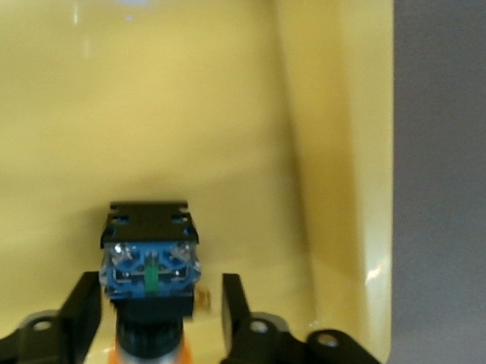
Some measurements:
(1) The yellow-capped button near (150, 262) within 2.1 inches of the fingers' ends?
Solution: yes
